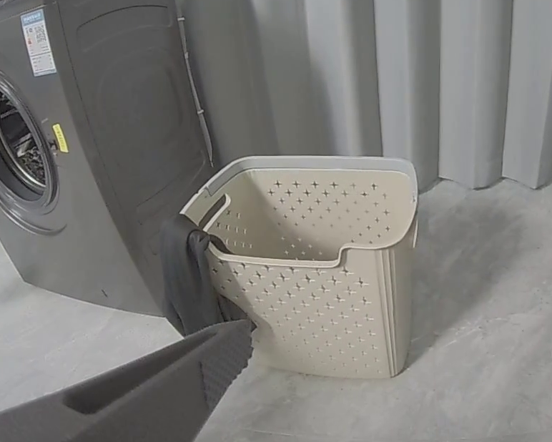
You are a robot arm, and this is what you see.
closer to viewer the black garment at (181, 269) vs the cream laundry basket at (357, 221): the black garment
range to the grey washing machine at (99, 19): 66.8 centimetres
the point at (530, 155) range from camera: 93.4 centimetres
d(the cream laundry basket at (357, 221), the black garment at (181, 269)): 35.4 centimetres
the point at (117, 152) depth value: 77.2 centimetres
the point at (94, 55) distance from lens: 67.6 centimetres
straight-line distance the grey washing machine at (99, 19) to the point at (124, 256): 47.9 centimetres
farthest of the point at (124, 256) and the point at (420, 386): the point at (124, 256)
